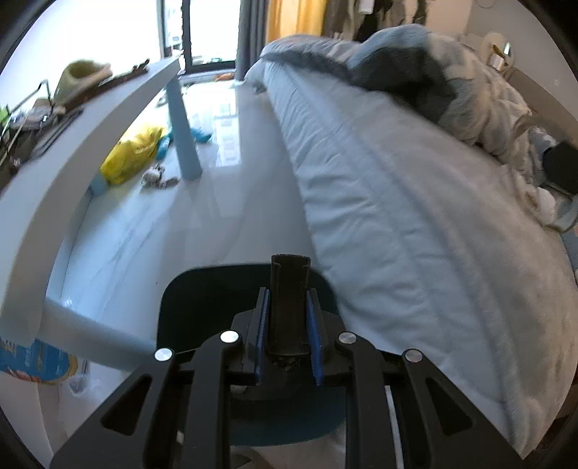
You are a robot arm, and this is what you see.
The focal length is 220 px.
The surface at [473, 288] has a depth from the camera of 0.116 meters.
The scene depth at the surface at [228, 97] is 1.241 meters.
Measured in 3D, the distance from the surface at [228, 97] to the surface at [239, 114] is 0.334 meters.
Relative to the camera, the surface at [217, 115] sits at a depth of 1.060 meters.
The photo places the surface at [219, 129] at a depth of 0.973 meters.
Between the surface at [217, 115] and the surface at [358, 130], the distance is 1.093 meters.
Of the two, the surface at [358, 130] and the surface at [239, 114], the one nearest the camera is the surface at [358, 130].
The surface at [222, 191] lies at roughly 0.729 meters from the camera.
